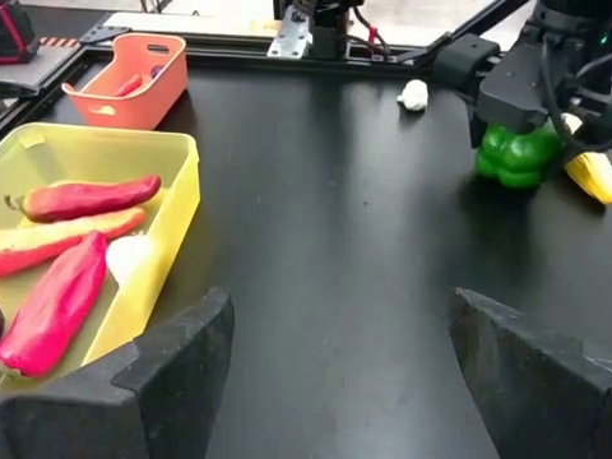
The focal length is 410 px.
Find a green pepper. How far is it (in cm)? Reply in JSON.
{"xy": [515, 154], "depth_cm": 38.8}
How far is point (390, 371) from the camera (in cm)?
30.7
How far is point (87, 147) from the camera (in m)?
0.41
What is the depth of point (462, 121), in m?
0.51
